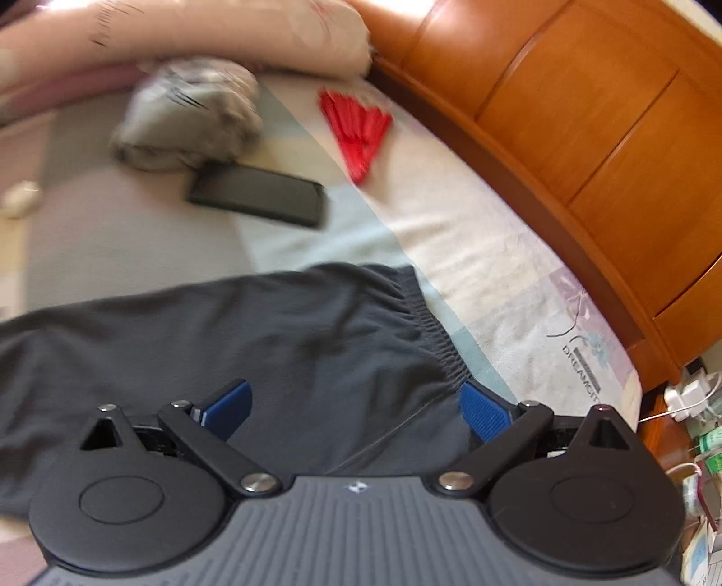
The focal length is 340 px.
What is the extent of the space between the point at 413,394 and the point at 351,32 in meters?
0.737

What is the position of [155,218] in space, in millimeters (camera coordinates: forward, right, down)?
(295, -209, -90)

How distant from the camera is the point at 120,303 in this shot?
0.757ft

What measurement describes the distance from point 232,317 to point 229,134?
24.6 centimetres

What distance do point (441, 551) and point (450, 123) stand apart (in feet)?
2.404

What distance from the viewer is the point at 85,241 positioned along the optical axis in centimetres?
24.9

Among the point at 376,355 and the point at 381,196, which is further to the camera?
the point at 381,196

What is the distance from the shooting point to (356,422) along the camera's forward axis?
0.813ft

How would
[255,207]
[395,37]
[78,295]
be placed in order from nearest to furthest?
[78,295], [255,207], [395,37]

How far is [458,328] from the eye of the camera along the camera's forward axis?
13.68 inches

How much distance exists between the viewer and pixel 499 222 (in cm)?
50.9

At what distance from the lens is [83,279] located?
0.231m

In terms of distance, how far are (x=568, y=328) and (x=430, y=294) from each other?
23.3 centimetres

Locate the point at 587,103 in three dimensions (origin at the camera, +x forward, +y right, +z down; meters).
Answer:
(0.408, 0.403, -0.354)

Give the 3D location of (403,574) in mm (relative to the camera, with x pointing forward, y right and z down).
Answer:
(38, 7, 39)

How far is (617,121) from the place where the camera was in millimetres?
379

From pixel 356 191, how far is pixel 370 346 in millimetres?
232

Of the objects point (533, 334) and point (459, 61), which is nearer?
point (533, 334)

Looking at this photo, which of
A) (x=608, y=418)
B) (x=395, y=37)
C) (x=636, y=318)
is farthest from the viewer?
(x=395, y=37)

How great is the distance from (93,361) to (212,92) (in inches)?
12.58

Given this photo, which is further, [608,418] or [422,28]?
[422,28]

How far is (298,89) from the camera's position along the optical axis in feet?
1.865

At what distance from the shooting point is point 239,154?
0.383m
